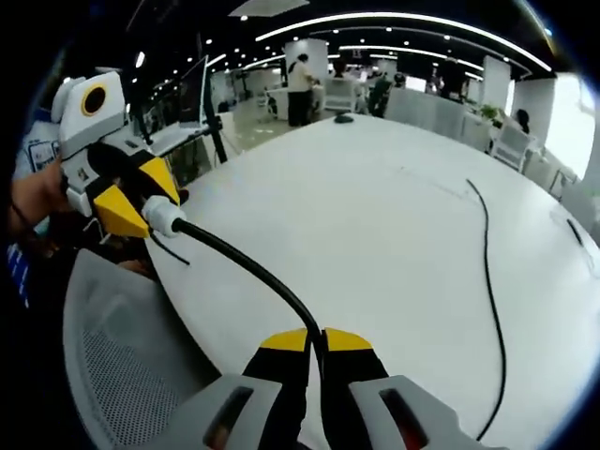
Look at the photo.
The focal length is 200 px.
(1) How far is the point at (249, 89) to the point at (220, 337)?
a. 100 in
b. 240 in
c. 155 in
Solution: b
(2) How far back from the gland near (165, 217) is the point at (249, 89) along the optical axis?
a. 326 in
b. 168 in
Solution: b
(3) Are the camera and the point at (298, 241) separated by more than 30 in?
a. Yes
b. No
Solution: b
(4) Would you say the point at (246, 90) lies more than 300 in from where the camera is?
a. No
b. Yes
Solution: a
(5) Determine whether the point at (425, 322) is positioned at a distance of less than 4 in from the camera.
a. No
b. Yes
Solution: a
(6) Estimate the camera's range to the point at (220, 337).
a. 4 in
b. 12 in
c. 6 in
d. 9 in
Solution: d
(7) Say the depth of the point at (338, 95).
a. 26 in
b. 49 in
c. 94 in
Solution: c
